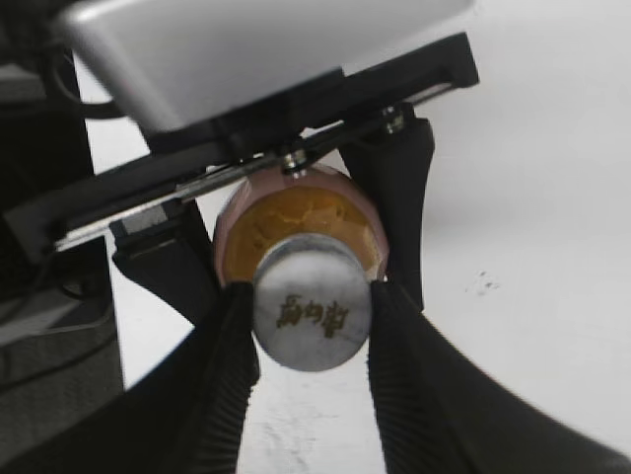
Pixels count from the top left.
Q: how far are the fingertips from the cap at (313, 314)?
0.5 in
